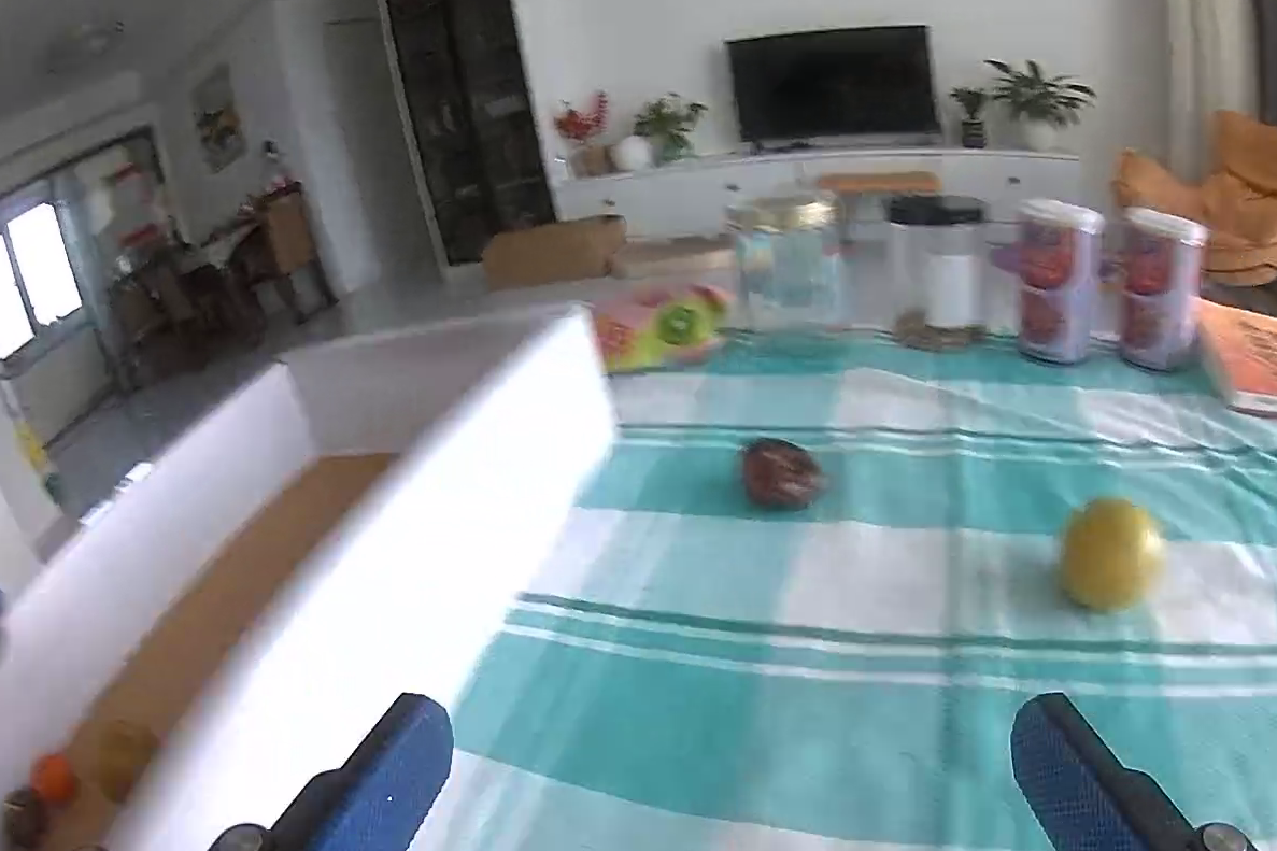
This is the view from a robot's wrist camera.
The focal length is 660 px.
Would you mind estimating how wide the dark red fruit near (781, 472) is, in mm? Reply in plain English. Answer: To fit around the dark red fruit near (781, 472), the fingers should spread 42 mm.
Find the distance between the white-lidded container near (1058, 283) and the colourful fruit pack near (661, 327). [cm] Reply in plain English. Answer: The actual distance between the white-lidded container near (1058, 283) and the colourful fruit pack near (661, 327) is close to 30.2 cm.
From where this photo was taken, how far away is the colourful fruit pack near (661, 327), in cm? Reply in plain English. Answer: The camera is separated from the colourful fruit pack near (661, 327) by 50.9 cm.
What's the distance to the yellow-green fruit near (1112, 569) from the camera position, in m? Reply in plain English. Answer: The yellow-green fruit near (1112, 569) sits 0.234 m from the camera.
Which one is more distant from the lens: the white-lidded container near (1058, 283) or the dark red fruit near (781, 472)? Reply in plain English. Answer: Of the white-lidded container near (1058, 283) and the dark red fruit near (781, 472), the camera is farther from the white-lidded container.
